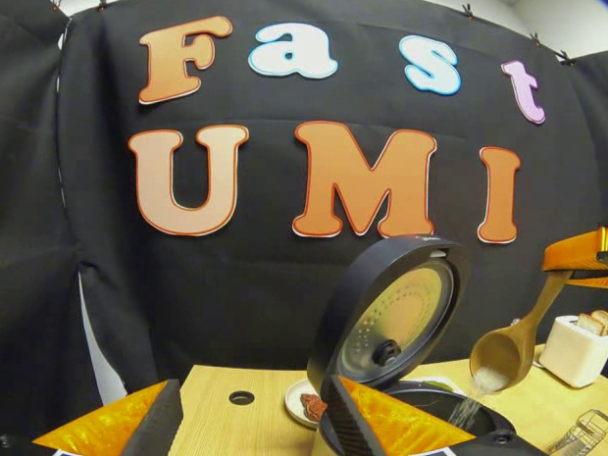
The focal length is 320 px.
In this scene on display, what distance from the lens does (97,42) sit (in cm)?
68.4

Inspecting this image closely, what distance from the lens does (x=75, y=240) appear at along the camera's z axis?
71.8 centimetres

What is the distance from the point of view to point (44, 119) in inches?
23.89

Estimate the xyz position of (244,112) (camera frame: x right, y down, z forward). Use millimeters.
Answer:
(-136, -328, 720)

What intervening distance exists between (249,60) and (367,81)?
31.2 cm

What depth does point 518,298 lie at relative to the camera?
0.84 m

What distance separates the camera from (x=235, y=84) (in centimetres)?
71.4

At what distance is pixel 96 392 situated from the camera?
0.70 m

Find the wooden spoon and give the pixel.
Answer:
(508, 346)

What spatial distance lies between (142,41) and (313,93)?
1.768ft

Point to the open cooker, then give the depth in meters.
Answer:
(396, 354), 0.380 meters

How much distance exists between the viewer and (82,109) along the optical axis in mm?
692

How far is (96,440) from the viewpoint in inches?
2.51

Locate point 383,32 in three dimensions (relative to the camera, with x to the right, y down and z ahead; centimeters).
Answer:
(26.9, -66.2, 74.6)

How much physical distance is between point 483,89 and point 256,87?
0.71 metres

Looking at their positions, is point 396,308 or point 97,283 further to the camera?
point 97,283

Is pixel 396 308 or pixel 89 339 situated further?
pixel 89 339

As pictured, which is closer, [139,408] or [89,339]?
[139,408]

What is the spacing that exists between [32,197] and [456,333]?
1248 millimetres
